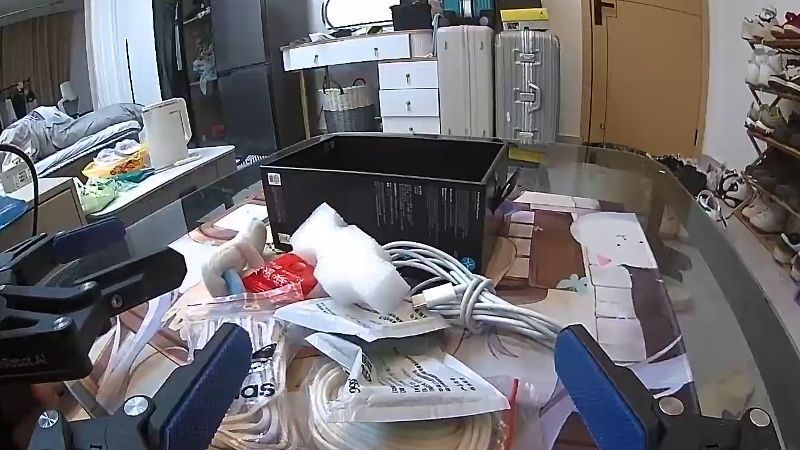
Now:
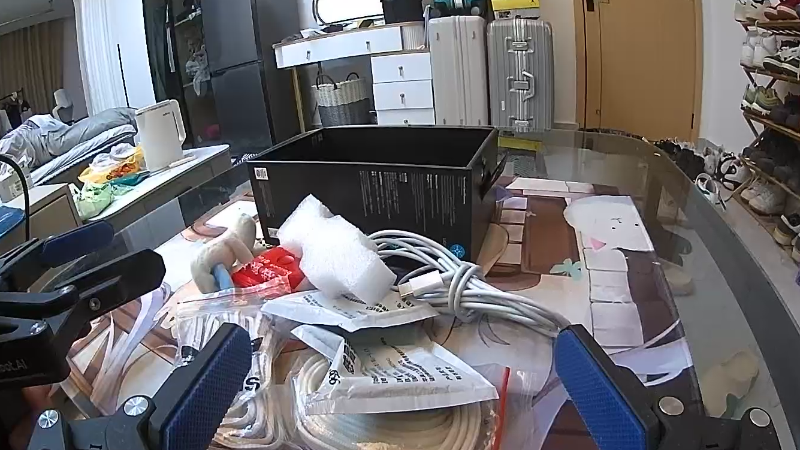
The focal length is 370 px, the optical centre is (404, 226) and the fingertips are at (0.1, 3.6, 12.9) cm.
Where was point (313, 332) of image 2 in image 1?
[328, 340]
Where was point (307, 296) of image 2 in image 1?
[320, 303]
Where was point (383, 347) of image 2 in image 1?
[397, 357]
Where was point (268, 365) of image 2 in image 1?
[282, 371]
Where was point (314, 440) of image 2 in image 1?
[330, 447]
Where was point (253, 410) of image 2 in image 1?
[268, 416]
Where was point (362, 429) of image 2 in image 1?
[377, 437]
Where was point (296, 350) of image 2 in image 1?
[308, 356]
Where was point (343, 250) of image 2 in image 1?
[358, 259]
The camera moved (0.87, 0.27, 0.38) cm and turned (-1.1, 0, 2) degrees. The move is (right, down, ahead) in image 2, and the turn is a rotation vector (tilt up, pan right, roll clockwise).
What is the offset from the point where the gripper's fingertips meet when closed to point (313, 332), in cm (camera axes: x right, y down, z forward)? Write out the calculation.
Match in image 1: (328, 340)
Lens distortion: too large to triangulate
Depth by eye ≈ 16.4 cm
Right of the camera ≈ -4.3 cm
Down from the camera ≈ 5.0 cm
Offset = (right, down, depth) − fingertips = (-4.3, 5.0, 16.4) − (0.1, 3.6, 12.9) = (-4.4, 1.4, 3.5) cm
Would the fingertips close on that exact spot? no
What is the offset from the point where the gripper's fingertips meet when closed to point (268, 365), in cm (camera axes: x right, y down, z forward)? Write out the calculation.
Match in image 1: (282, 371)
Lens distortion: too large to triangulate
Depth by eye ≈ 16.0 cm
Right of the camera ≈ -6.5 cm
Down from the camera ≈ 6.7 cm
Offset = (right, down, depth) − fingertips = (-6.5, 6.7, 16.0) − (0.1, 3.6, 12.9) = (-6.6, 3.1, 3.1) cm
Would the fingertips close on that exact spot? no
